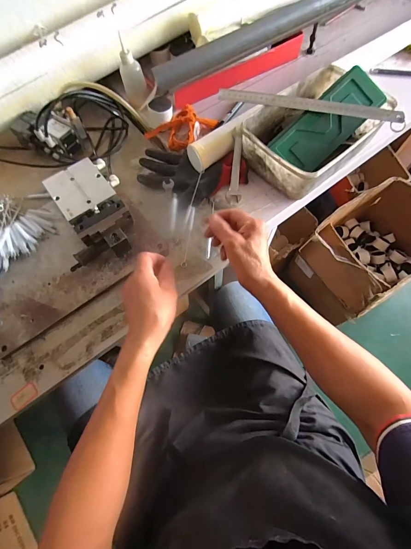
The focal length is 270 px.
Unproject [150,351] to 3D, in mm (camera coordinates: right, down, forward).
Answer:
(-71, 100, 353)

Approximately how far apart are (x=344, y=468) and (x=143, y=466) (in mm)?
326

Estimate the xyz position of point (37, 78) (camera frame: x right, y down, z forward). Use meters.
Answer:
(-0.347, -0.403, 0.560)

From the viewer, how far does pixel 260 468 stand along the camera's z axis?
0.323 m

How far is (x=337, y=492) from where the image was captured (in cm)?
26.6

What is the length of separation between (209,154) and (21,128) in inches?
15.26

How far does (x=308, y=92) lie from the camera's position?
1.816 ft

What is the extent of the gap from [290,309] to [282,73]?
2.156 ft

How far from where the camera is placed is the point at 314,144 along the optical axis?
0.496m

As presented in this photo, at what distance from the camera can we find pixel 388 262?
3.657ft

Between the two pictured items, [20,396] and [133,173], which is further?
[133,173]

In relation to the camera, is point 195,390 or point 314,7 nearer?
point 195,390

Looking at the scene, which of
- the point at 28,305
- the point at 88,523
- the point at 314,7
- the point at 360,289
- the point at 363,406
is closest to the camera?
the point at 88,523

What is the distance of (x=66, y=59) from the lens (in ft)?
1.857

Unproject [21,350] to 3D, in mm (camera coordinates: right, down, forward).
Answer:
(-293, 121, 433)

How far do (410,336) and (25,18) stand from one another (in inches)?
60.53

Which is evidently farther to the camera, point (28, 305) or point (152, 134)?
point (152, 134)

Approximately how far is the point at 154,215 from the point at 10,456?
0.877 metres

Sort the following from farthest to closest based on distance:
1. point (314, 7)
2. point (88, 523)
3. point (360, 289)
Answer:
point (360, 289) > point (314, 7) > point (88, 523)

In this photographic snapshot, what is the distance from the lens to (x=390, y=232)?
1145 millimetres

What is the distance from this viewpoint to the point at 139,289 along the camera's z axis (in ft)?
1.207

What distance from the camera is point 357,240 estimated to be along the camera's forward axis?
1.165 metres

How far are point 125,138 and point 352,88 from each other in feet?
1.493
